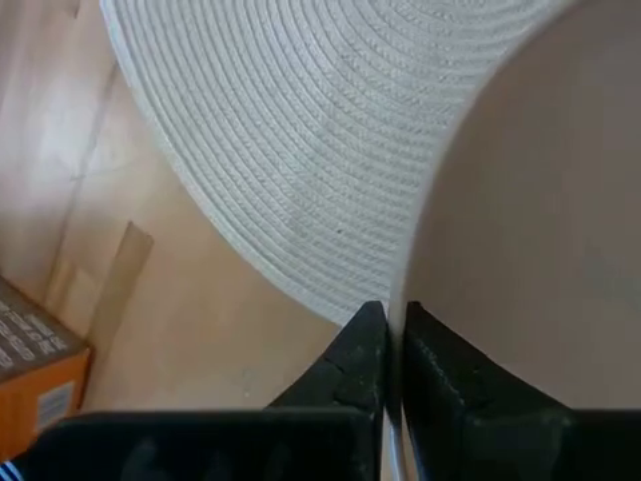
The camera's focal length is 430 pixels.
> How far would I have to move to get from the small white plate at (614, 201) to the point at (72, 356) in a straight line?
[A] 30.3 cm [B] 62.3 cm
[A] 30.3 cm
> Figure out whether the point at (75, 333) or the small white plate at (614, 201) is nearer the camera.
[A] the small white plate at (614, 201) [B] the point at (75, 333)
[A] the small white plate at (614, 201)
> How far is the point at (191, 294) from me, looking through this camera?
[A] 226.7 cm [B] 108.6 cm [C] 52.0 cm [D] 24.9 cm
[D] 24.9 cm
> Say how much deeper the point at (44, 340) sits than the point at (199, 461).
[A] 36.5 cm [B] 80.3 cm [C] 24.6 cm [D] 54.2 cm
[C] 24.6 cm
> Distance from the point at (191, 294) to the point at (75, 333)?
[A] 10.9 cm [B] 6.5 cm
[A] 10.9 cm
